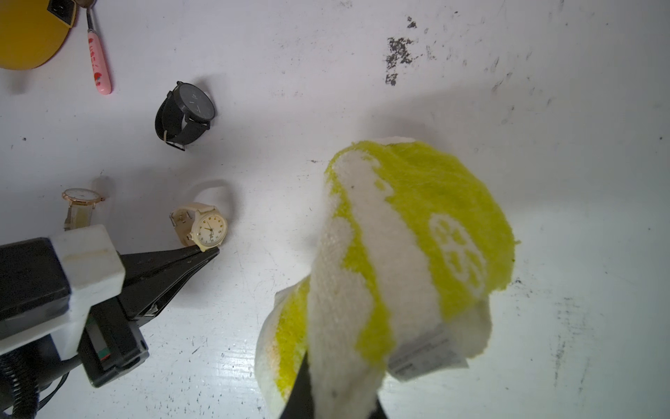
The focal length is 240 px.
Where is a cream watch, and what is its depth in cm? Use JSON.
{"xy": [199, 221], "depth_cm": 21.7}
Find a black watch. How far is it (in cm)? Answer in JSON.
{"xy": [187, 102], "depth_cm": 23.6}
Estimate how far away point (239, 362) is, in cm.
24.0
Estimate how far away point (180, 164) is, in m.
0.273
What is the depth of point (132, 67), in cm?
29.8
